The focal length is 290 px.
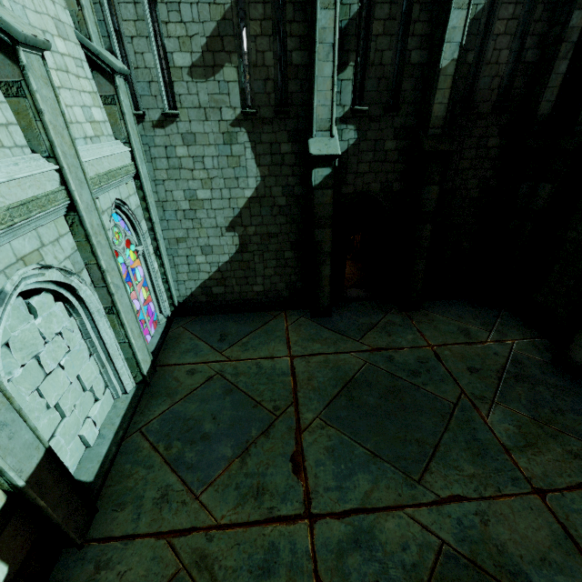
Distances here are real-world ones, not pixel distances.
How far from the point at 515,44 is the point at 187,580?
14.0 meters

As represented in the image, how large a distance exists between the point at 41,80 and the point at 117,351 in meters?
5.29

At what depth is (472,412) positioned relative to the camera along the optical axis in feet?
22.6

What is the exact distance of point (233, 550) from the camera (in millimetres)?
4770

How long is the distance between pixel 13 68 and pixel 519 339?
1305 cm

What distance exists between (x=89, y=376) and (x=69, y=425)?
0.97 m

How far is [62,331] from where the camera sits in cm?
559

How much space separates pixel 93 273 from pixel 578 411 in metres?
11.3

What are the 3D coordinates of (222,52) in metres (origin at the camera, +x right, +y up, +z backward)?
(-1.72, 6.00, -7.31)

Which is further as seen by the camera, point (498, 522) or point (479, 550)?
point (498, 522)

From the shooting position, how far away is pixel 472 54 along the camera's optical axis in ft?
25.5

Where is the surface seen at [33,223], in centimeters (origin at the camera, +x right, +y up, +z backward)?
(-402, 106, -454)

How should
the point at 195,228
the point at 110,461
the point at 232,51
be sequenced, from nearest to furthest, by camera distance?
1. the point at 110,461
2. the point at 232,51
3. the point at 195,228

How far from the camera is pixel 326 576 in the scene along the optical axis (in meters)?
4.48

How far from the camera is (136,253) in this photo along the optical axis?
859 centimetres

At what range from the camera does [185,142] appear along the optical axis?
8219 mm

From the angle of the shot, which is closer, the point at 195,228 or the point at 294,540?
the point at 294,540

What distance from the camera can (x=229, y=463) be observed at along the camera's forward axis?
235 inches

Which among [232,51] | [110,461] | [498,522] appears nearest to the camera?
[498,522]

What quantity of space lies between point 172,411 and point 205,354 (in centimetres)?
200

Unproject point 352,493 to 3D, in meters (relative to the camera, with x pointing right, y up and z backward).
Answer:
(1.15, -3.79, -5.46)

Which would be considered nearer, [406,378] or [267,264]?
[406,378]

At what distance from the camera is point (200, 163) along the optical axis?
27.9 ft
